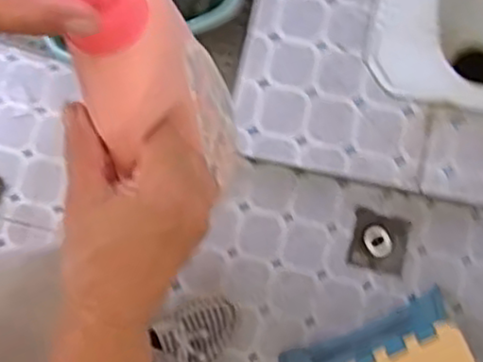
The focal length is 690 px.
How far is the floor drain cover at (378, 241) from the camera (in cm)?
112.4
